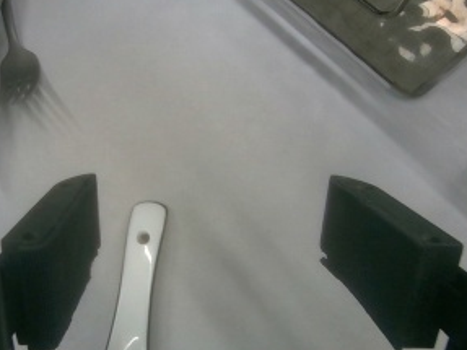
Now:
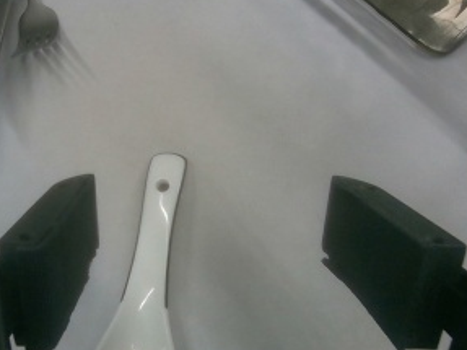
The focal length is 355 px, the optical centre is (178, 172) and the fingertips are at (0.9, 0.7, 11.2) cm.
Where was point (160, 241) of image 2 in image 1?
[142, 291]
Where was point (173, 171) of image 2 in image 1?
[153, 222]
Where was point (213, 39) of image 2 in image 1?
[193, 82]
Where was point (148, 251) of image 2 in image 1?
[130, 302]
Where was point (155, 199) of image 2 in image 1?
[135, 251]
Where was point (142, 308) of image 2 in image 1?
out of view
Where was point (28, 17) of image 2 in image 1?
[9, 60]
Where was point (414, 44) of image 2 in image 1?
[388, 85]
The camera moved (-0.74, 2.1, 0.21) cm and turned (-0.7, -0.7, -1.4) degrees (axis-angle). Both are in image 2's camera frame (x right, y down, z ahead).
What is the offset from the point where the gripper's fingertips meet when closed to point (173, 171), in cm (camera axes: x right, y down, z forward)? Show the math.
Match in image 1: (153, 222)
Lens distortion: small
Corrected for the turn = (153, 222) rotated by (0.7, 0.7, 1.4) degrees = (156, 217)
Parallax in y = 217 − 171 = 46 px
Pixels from centre = 217 − 172 = 45 px
Depth = (focal length × move down − pixels from centre × move ahead) ÷ parallax = (355 × 2.1 − 45 × 0.21) ÷ 46 = (745.5 − 9.45) ÷ 46 = 736.05 ÷ 46 = 16.0 cm
Right of the camera = (x − centre x) × depth ÷ focal length = (173 − 178) × 16.0 ÷ 355 = -0.2 cm
Down from the camera = (y − centre y) × depth ÷ focal length = (171 − 172) × 16.0 ÷ 355 = 0.0 cm
Offset = (right, down, depth) − fingertips = (-0.2, 0.0, 16.0) − (0.9, 0.7, 11.2) = (-1.1, -0.7, 4.8) cm
Would the fingertips close on that exact spot? no
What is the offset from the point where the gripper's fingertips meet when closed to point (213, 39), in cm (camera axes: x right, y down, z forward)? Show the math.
Match in image 1: (193, 82)
Lens distortion: small
Corrected for the turn = (193, 82) rotated by (0.7, 0.7, 1.4) degrees = (200, 78)
Parallax in y = 78 − 39 = 39 px
Pixels from centre = 78 − 172 = -94 px
Depth = (focal length × move down − pixels from centre × move ahead) ÷ parallax = (355 × 2.1 − (-94) × 0.21) ÷ 39 = (745.5 − (-19.74)) ÷ 39 = 765.24 ÷ 39 = 19.6 cm
Right of the camera = (x − centre x) × depth ÷ focal length = (213 − 178) × 19.6 ÷ 355 = 1.9 cm
Down from the camera = (y − centre y) × depth ÷ focal length = (39 − 172) × 19.6 ÷ 355 = -7.3 cm
Offset = (right, down, depth) − fingertips = (1.9, -7.3, 19.6) − (0.9, 0.7, 11.2) = (1.0, -8.0, 8.4) cm
Would the fingertips close on that exact spot? no
